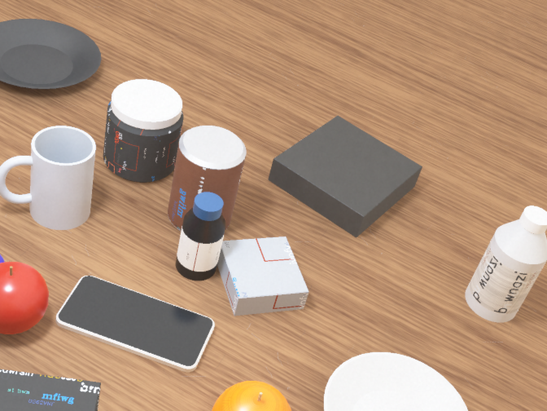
measured depth of the bottle located at 201,238 (centimeters): 90
more distant: the plate located at 36,53 or the phone located at 136,323: plate
distance between the plate located at 36,53 and the phone located at 136,323 (centimeters): 49
the mug located at 55,182 range from camera (centimeters): 92
dist the mug located at 55,182 to the bottle located at 201,238 (centimeters): 16
distance camera to the spot at 405,179 (centimeters): 110
